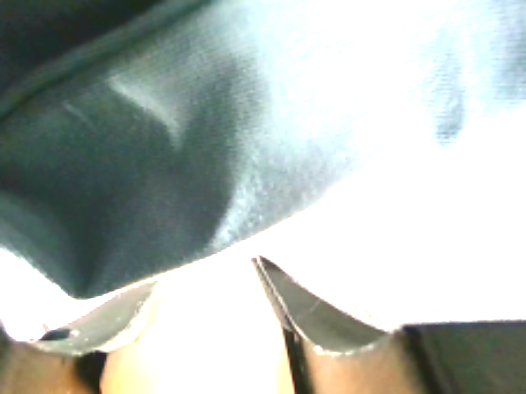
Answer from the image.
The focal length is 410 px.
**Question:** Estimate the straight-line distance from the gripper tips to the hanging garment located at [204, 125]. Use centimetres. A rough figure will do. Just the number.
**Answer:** 8

